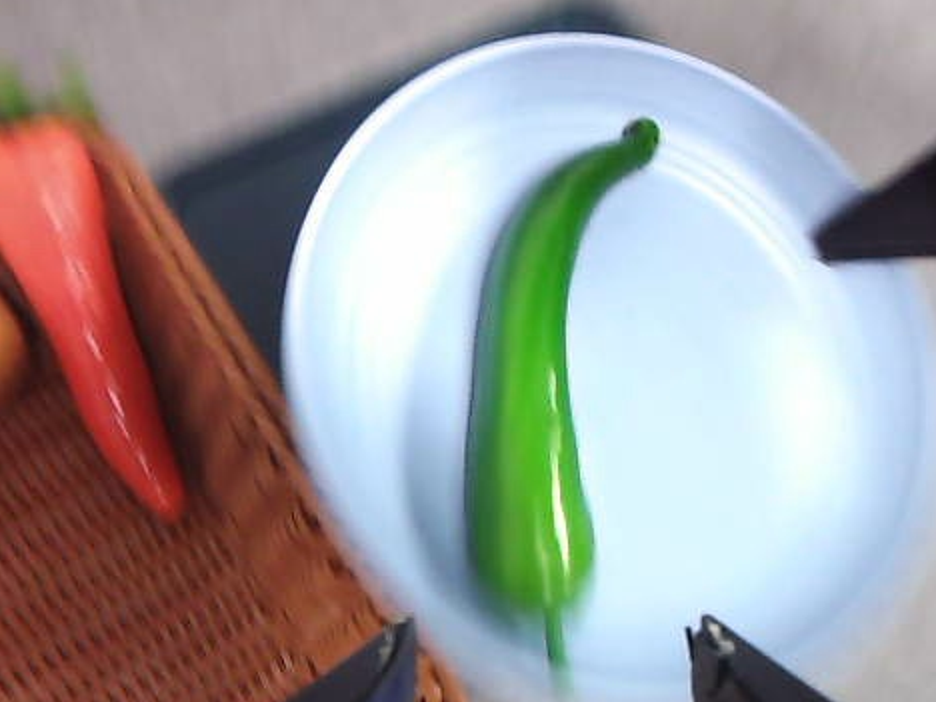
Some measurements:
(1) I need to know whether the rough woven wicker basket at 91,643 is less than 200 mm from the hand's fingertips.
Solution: nope
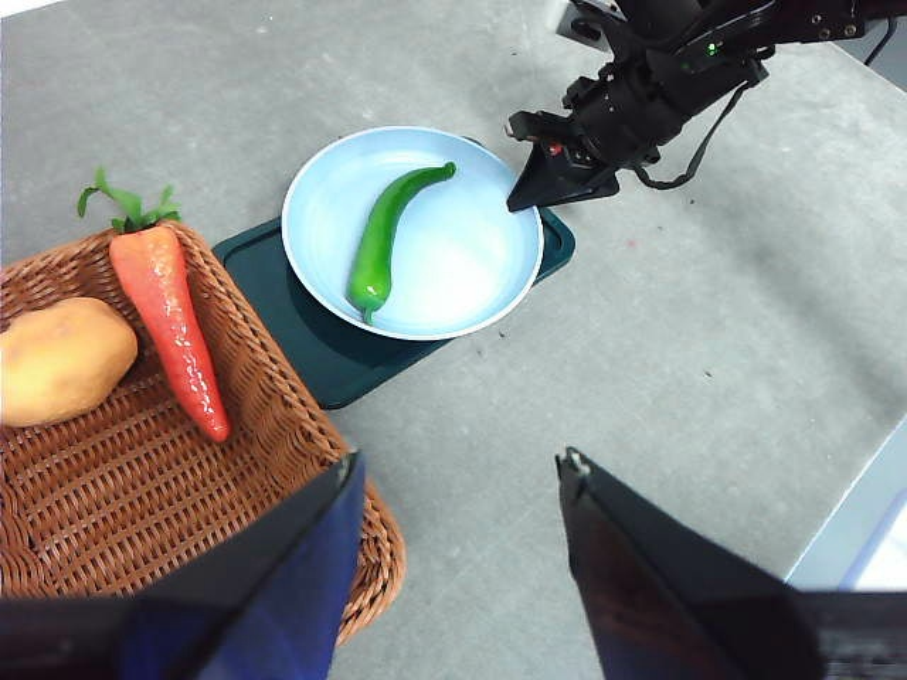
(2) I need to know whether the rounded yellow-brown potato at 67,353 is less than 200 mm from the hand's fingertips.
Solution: nope
